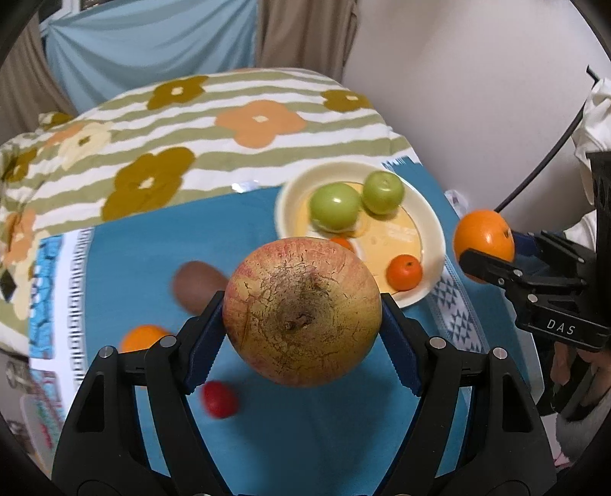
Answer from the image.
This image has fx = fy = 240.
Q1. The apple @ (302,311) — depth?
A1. approximately 8.3 centimeters

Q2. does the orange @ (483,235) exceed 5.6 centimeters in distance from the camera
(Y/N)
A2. Y

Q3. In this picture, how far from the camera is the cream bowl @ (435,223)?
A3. approximately 26.4 centimeters

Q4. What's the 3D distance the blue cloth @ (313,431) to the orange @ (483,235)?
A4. approximately 21.3 centimeters

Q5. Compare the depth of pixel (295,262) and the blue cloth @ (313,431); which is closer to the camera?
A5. pixel (295,262)

